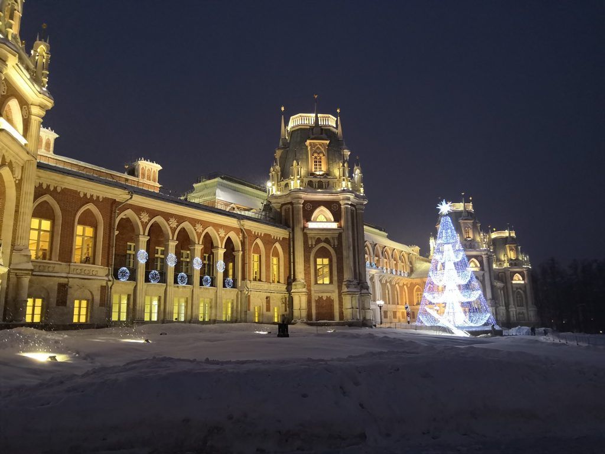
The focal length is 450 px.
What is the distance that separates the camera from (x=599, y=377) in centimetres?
1202

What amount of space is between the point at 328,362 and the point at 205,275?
2129 centimetres

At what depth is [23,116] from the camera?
68.6 feet

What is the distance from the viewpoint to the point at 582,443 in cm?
827

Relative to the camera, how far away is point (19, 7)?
20828 mm

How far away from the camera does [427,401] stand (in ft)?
31.2

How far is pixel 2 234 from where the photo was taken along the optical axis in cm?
1925

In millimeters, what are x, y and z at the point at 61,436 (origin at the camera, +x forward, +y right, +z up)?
(6926, -3692, -3212)

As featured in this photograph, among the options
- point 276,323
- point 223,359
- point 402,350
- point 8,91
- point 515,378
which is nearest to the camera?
point 515,378

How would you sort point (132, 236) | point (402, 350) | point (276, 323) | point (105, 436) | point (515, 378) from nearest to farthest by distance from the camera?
point (105, 436), point (515, 378), point (402, 350), point (132, 236), point (276, 323)

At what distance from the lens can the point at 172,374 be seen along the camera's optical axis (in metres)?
9.27

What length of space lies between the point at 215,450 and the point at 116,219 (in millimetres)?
20817

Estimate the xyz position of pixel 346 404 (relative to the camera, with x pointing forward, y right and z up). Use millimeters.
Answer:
(8828, 860, -3470)

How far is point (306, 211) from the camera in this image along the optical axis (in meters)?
38.4

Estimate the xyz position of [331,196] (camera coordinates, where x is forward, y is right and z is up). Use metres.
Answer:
(38.41, 2.44, 2.59)

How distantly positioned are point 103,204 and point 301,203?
16.9 metres

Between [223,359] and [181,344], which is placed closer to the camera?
[223,359]

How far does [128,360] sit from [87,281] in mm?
11883

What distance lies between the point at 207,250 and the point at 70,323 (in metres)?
11.6

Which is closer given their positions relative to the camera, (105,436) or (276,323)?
(105,436)

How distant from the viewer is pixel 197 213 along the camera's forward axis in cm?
3084

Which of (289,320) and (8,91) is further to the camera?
(289,320)

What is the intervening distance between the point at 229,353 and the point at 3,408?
7.89 meters
